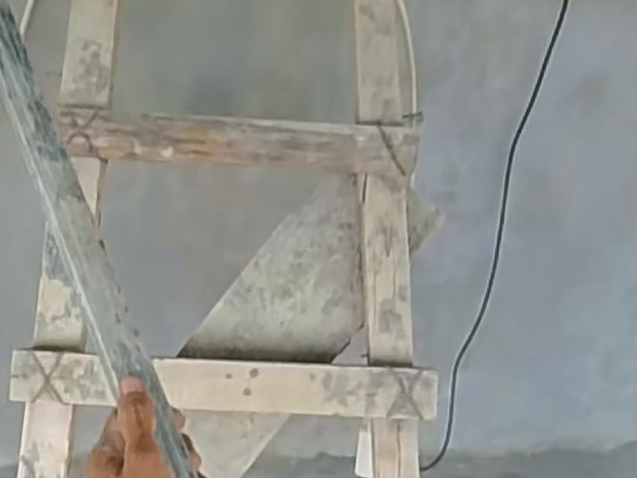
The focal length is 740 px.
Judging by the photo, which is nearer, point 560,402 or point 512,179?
point 512,179

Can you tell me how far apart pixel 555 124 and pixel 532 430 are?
0.752 m

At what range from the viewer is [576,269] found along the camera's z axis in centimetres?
155.8

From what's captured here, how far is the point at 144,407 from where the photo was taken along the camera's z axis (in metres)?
0.454

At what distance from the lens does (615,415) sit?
70.63 inches

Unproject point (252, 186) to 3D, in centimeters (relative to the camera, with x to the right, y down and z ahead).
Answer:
(-13.1, -9.4, 138.8)

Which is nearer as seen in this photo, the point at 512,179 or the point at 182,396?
the point at 182,396

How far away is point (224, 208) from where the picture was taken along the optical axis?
1.384 metres

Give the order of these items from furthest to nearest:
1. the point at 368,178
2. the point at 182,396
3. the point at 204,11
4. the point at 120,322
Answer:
the point at 204,11, the point at 368,178, the point at 182,396, the point at 120,322

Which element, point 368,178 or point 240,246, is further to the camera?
point 240,246

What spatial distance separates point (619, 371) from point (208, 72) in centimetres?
114.3

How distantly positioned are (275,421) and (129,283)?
45.4cm

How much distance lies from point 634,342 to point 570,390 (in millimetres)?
168

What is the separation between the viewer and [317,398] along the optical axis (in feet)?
3.029

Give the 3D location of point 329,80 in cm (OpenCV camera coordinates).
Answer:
(0.8, -25.5, 125.6)

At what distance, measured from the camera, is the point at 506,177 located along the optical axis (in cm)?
139.8

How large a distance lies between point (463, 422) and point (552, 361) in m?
0.233

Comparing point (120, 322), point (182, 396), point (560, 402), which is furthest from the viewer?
point (560, 402)

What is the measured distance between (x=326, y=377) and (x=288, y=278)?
0.161m

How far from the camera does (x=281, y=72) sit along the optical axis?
1.233 metres

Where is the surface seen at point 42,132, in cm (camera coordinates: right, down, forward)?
(-21.9, -8.3, 56.6)

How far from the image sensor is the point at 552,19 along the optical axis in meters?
1.248

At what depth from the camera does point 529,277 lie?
1530 millimetres
